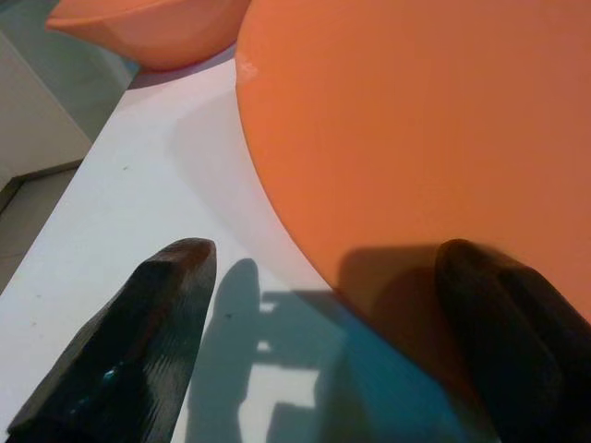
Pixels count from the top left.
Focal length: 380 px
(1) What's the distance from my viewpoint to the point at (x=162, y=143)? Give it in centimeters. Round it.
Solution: 21 cm
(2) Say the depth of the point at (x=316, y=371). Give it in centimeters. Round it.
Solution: 10 cm
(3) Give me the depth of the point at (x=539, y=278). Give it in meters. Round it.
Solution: 0.07 m
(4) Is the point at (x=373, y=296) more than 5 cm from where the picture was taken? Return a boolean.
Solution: True
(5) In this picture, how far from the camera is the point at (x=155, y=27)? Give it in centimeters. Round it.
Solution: 25 cm
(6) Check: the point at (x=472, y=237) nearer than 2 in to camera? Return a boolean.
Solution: False
